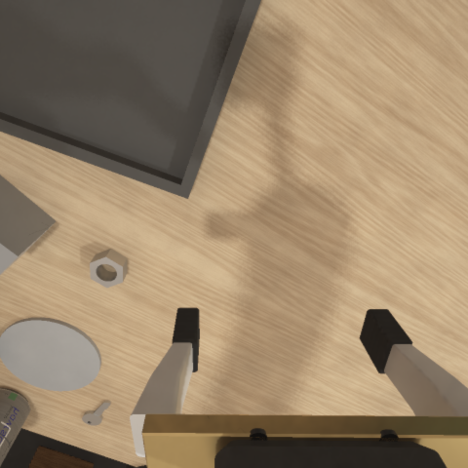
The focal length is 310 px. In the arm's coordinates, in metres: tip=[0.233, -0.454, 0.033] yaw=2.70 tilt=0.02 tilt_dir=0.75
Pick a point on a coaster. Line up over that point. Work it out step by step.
Coaster: pixel (50, 354)
Where the gripper would land: (253, 214)
Offset right in the picture ≈ -0.187 m
Offset up in the picture ≈ -0.148 m
Picture right, in the arm's axes = (cos(yaw), sin(yaw)) = (cos(2.70), sin(2.70)) = (-0.904, 0.427)
Picture up, in the arm's axes = (-sin(yaw), cos(yaw)) = (-0.427, -0.904)
Move = offset right × picture right + offset up × picture up = -0.187 × (-0.904, 0.427) + (-0.148) × (-0.427, -0.904) = (0.232, 0.054) m
Goal = tip + move = (0.233, -0.454) + (0.232, 0.054) = (0.465, -0.400) m
Length of the move = √(0.232² + 0.054²) = 0.238 m
Lined up already (within 0.02 m)? 0.238 ≥ 0.02, so no
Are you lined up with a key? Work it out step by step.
Key: pixel (96, 414)
Where the gripper would land: (253, 214)
Offset right in the picture ≈ -0.157 m
Offset up in the picture ≈ -0.240 m
Picture right, in the arm's axes = (cos(yaw), sin(yaw)) = (cos(2.70), sin(2.70)) = (-0.904, 0.427)
Picture up, in the arm's axes = (-sin(yaw), cos(yaw)) = (-0.427, -0.904)
Move = offset right × picture right + offset up × picture up = -0.157 × (-0.904, 0.427) + (-0.240) × (-0.427, -0.904) = (0.244, 0.150) m
Goal = tip + move = (0.233, -0.454) + (0.244, 0.150) = (0.477, -0.304) m
Length of the move = √(0.244² + 0.150²) = 0.286 m
Lined up (within 0.02 m)? 0.286 ≥ 0.02, so no
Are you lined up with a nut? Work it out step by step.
Nut: pixel (103, 273)
Where the gripper would land: (253, 214)
Offset right in the picture ≈ -0.120 m
Offset up in the picture ≈ -0.051 m
Picture right, in the arm's axes = (cos(yaw), sin(yaw)) = (cos(2.70), sin(2.70)) = (-0.904, 0.427)
Picture up, in the arm's axes = (-sin(yaw), cos(yaw)) = (-0.427, -0.904)
Move = offset right × picture right + offset up × picture up = -0.120 × (-0.904, 0.427) + (-0.051) × (-0.427, -0.904) = (0.130, -0.005) m
Goal = tip + move = (0.233, -0.454) + (0.130, -0.005) = (0.363, -0.459) m
Length of the move = √(0.130² + (-0.005)²) = 0.130 m
Lined up (within 0.02 m)? 0.130 ≥ 0.02, so no
